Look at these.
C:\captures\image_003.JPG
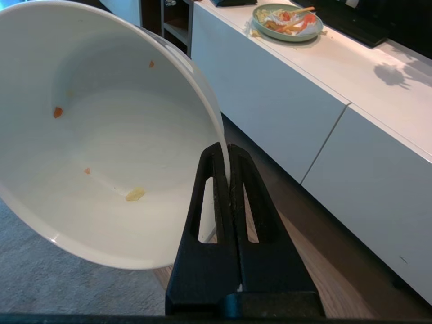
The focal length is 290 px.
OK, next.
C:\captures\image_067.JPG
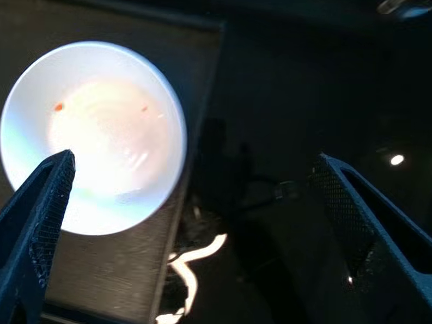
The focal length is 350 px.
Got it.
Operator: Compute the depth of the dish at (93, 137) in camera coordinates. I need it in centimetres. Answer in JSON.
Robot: {"value_cm": 25.8}
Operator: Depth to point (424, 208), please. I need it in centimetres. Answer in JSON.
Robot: {"value_cm": 27.0}
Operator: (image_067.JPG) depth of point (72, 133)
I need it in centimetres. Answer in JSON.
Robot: {"value_cm": 25.7}
